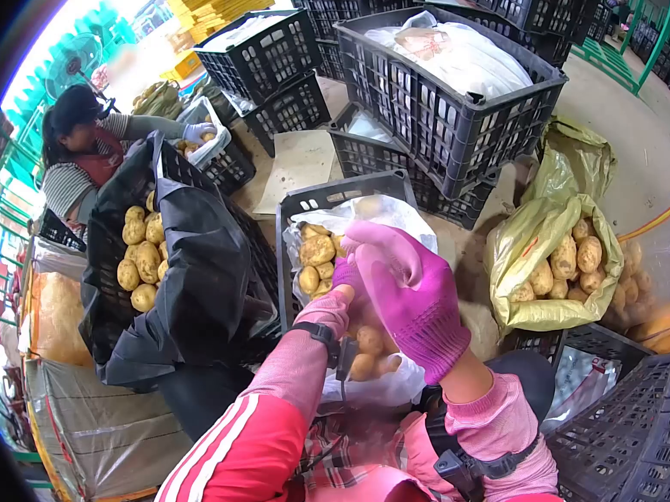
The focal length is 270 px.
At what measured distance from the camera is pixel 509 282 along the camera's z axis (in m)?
0.39

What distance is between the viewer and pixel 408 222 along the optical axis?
0.56 metres

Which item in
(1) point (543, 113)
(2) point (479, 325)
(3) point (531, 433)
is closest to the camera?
(3) point (531, 433)

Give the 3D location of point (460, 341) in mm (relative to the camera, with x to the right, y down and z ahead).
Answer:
(96, 69, 179)

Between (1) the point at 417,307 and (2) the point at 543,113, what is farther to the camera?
(2) the point at 543,113

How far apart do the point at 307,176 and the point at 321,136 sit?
193mm

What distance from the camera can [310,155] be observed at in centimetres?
105.9

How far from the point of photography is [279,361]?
1.019 ft

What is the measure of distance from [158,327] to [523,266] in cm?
59.9

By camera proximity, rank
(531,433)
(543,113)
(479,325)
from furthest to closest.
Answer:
(479,325)
(543,113)
(531,433)

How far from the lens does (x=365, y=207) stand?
65.6 cm

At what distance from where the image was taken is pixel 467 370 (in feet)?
0.66

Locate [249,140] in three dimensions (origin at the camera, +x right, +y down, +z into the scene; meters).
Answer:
(-0.448, -0.565, 1.227)

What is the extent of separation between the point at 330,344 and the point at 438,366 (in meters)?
0.23

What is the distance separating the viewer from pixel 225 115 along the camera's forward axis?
4.103ft

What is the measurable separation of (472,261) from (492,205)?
0.23m

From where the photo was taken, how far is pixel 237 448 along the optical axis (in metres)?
0.17

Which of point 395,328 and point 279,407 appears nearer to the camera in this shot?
point 395,328

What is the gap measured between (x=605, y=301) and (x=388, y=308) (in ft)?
1.66

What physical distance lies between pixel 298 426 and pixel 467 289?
2.214ft

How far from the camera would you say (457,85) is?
374 mm

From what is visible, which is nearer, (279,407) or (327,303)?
(279,407)

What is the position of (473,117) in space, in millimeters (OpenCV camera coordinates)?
(202, -210, 328)
